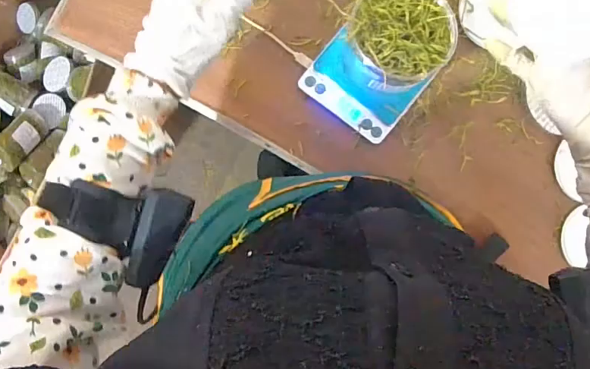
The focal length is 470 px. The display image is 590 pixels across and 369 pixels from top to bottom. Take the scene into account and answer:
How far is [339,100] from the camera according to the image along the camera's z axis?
1.563 ft

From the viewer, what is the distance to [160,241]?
309 mm

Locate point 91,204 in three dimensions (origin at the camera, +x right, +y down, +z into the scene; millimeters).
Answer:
(-132, 8, 284)

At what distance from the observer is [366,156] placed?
484 millimetres

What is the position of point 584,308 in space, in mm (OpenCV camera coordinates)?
(219, 85, 295)

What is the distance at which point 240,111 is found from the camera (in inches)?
19.25

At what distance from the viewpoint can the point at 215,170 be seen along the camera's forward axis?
1298 mm

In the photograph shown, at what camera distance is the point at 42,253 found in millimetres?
264

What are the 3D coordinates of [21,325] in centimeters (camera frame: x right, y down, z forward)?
(-17.0, 7.6, 24.1)

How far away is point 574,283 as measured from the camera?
0.302m

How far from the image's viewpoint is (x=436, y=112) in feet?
1.572

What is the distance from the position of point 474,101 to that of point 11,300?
46.5 centimetres

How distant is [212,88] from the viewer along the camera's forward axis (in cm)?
48.7
